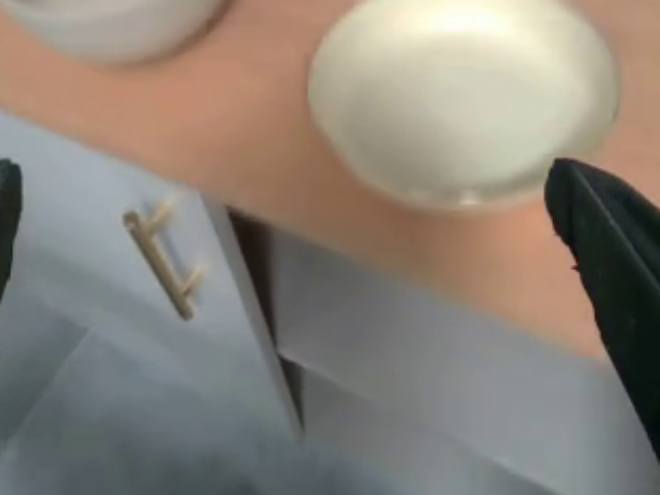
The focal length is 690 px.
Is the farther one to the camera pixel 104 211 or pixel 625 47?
pixel 104 211

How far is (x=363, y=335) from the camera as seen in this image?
2.075ft

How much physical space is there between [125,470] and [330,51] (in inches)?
34.73

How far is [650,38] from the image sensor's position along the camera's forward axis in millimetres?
338

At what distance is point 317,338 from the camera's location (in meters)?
0.633

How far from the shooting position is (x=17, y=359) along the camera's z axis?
1.008 metres

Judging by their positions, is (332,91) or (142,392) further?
(142,392)

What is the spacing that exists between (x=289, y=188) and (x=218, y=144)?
44 mm

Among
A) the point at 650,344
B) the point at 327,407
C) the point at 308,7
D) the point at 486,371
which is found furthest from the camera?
the point at 327,407

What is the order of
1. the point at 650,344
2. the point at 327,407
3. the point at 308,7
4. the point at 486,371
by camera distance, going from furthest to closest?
the point at 327,407
the point at 486,371
the point at 308,7
the point at 650,344

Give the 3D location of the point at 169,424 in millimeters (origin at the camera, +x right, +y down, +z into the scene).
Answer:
(-250, 273, 1067)

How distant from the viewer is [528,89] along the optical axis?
12.85 inches

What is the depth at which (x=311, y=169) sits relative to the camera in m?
0.303

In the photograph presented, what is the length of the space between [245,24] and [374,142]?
0.363ft

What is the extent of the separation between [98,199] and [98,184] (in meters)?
0.030

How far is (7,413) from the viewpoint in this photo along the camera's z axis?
3.399 ft

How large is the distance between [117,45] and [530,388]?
1.434ft

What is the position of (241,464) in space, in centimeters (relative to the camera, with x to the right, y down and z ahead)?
(-13.3, 31.9, 103.5)

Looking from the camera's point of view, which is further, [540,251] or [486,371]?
[486,371]

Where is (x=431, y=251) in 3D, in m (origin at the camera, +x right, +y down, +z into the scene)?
(0.038, 0.001, 0.278)

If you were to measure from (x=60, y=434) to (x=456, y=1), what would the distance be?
37.94 inches

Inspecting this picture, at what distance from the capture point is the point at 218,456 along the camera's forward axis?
104.3cm

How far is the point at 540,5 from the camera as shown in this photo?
348mm
